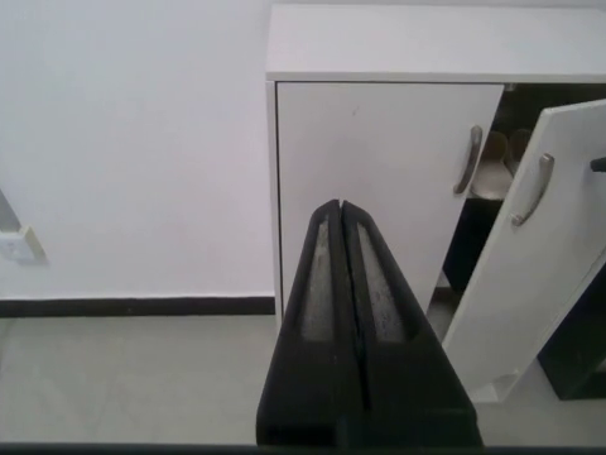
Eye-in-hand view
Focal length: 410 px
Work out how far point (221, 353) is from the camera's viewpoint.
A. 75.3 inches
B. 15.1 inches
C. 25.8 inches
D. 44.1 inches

D

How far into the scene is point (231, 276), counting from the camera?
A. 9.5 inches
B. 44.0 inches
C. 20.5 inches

B

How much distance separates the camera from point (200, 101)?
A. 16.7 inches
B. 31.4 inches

B

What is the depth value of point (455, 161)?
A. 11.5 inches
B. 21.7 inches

B

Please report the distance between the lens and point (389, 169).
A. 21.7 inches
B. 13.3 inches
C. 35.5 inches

A

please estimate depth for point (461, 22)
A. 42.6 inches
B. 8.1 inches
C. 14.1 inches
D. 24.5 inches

D

